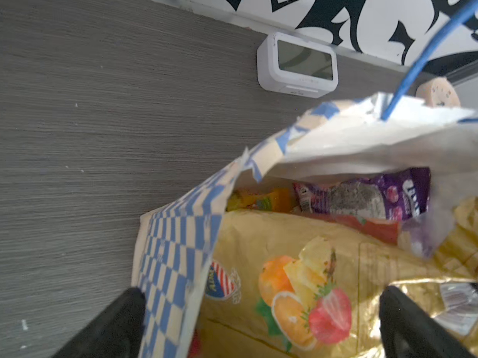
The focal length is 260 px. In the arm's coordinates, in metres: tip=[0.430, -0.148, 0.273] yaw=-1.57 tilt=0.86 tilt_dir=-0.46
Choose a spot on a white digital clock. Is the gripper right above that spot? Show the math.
White digital clock: at (297, 63)
Where the gripper would land: (161, 257)
Gap right in the picture ≈ 0.173 m
Gap up in the picture ≈ 0.270 m
Picture right, in the arm's axes = (cos(yaw), sin(yaw)) = (cos(-1.57), sin(-1.57)) = (0.001, -1.000)
Picture up, in the arm's axes = (-sin(yaw), cos(yaw)) = (1.000, 0.001)
Move = gap right · picture right + gap up · picture up = 0.173 · (0.001, -1.000) + 0.270 · (1.000, 0.001) = (0.270, -0.173) m
Goal = tip + move = (0.430, -0.148) + (0.270, -0.173) = (0.700, -0.321) m
Distance to move = √(0.270² + (-0.173)²) = 0.321 m
Lined up (within 0.02 m)? 0.321 ≥ 0.02, so no
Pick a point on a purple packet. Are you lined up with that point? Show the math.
Purple packet: at (379, 199)
Where the gripper would land: (161, 257)
Gap right in the picture ≈ 0.182 m
Gap up in the picture ≈ 0.055 m
Picture right, in the arm's axes = (cos(yaw), sin(yaw)) = (cos(-1.57), sin(-1.57)) = (0.001, -1.000)
Picture up, in the arm's axes = (-sin(yaw), cos(yaw)) = (1.000, 0.001)
Move = gap right · picture right + gap up · picture up = 0.182 · (0.001, -1.000) + 0.055 · (1.000, 0.001) = (0.055, -0.182) m
Goal = tip + move = (0.430, -0.148) + (0.055, -0.182) = (0.485, -0.330) m
Distance to move = √(0.055² + (-0.182)²) = 0.190 m
Lined up (within 0.02 m)? 0.190 ≥ 0.02, so no
